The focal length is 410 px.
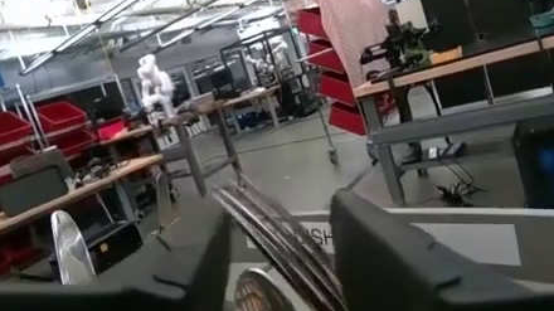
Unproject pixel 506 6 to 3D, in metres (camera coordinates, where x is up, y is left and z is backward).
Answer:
(0.999, -1.533, -2.782)

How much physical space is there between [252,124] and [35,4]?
3.273 metres

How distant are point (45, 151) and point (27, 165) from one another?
7.07 inches

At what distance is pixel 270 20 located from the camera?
17.741 feet

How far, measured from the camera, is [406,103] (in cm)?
278.0

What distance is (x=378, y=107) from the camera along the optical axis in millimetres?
2650

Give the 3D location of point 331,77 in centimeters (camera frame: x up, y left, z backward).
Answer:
(73.4, -50.4, -382.4)

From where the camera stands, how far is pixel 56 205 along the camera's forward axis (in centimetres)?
245.0

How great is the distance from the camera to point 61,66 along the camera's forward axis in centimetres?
453.2

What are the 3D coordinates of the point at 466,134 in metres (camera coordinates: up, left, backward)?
(0.134, -1.132, -2.535)

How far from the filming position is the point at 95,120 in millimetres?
4093

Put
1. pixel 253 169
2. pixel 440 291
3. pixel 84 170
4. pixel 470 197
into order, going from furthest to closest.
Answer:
pixel 253 169 → pixel 84 170 → pixel 470 197 → pixel 440 291

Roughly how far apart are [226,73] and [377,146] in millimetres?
3151

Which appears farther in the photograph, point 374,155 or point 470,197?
point 374,155

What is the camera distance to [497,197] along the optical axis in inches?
91.03

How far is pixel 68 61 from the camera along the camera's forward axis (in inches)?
181.95

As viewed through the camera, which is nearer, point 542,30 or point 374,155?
point 542,30

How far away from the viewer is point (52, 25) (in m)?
4.400

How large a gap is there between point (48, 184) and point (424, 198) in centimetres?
245.2

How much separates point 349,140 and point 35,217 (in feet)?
10.560

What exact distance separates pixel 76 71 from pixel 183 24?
1.540 metres

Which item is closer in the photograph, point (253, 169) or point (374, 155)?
point (374, 155)

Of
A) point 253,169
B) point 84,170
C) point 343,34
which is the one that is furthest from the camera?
point 253,169
